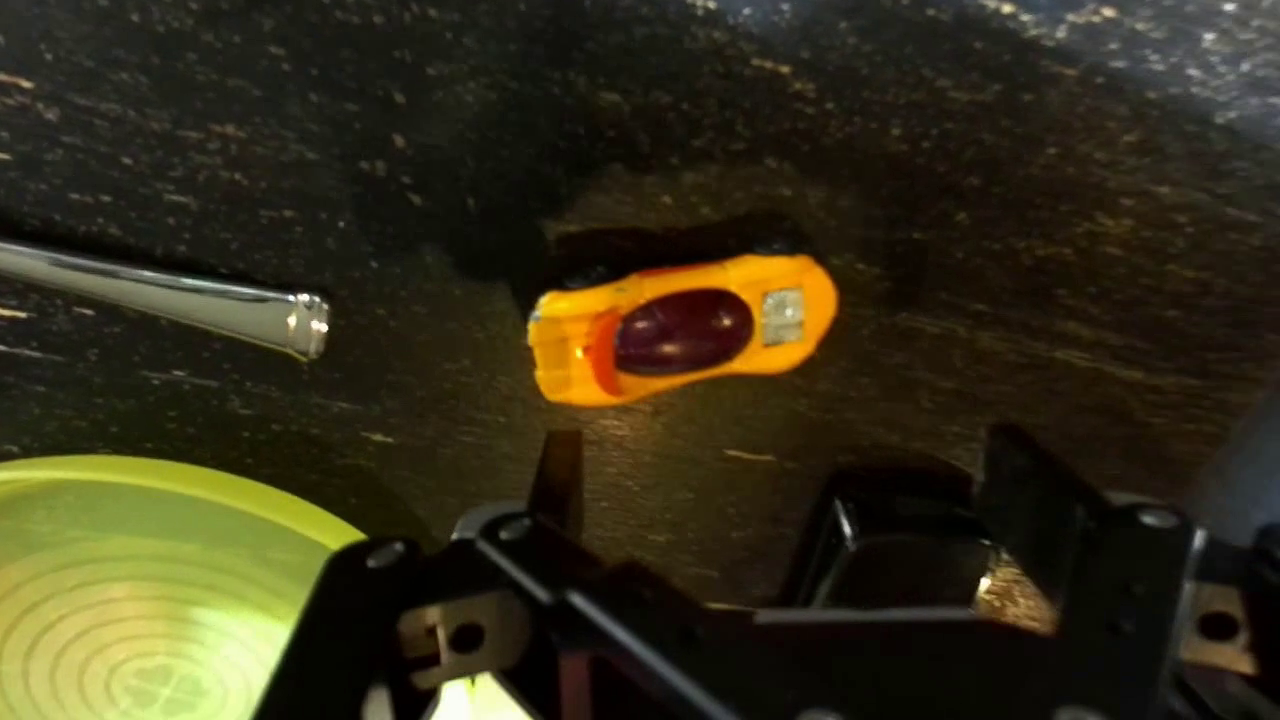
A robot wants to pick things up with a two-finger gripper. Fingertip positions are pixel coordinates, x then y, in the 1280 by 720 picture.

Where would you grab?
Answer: [[673, 211], [687, 401]]

